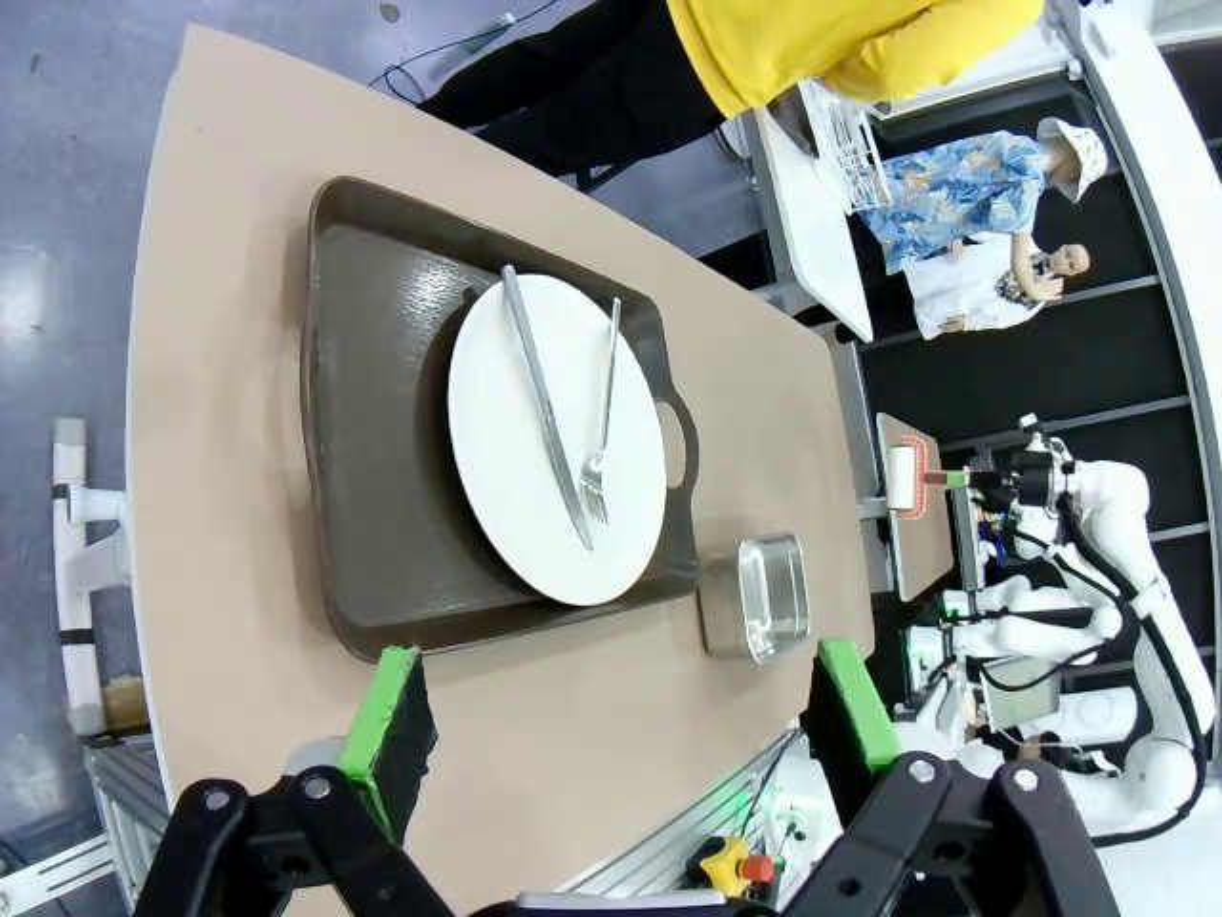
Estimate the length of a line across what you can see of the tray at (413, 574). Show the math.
Physical size: about 27.9 cm
Edges: (474, 224), (525, 630)
Size in the image = sqrt((525 - 474)^2 + (630 - 224)^2) = 409 px
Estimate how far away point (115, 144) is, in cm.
98.5
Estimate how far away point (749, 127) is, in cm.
129.0
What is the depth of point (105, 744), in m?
0.840
